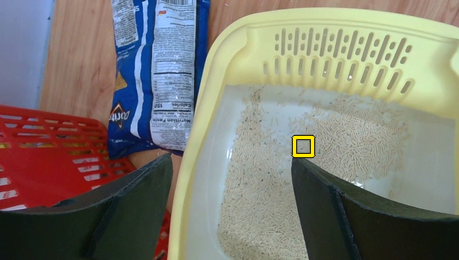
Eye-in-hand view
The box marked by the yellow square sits 7.8 inches from the gripper's fingertips.
